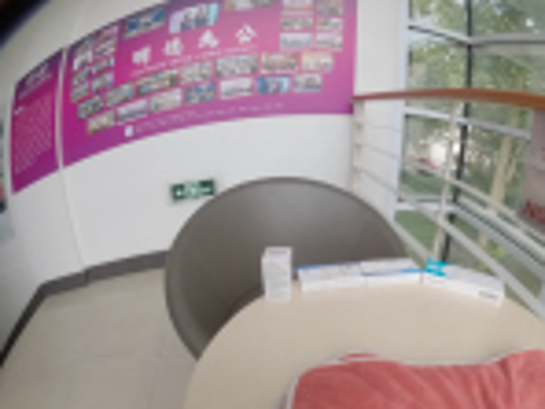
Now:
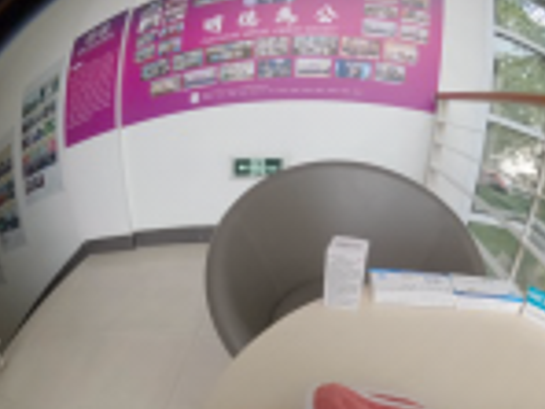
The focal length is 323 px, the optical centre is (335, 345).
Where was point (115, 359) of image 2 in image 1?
[90, 390]
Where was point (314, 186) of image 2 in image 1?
[248, 204]
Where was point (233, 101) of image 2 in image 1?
[165, 130]
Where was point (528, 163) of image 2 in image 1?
[453, 145]
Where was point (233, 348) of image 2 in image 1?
[197, 352]
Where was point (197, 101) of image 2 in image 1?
[131, 134]
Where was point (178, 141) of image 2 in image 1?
[117, 175]
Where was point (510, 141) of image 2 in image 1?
[434, 127]
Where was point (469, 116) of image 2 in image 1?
[384, 113]
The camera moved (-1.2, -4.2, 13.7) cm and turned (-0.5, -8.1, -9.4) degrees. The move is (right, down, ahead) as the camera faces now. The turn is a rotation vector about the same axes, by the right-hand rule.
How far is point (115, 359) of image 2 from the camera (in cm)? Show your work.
Same point in image 1: (90, 390)
Lens distortion: too large to triangulate
Depth ≈ 131.7 cm
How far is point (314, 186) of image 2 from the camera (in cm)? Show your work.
Same point in image 1: (248, 204)
Lens distortion: too large to triangulate
Depth ≈ 90.3 cm
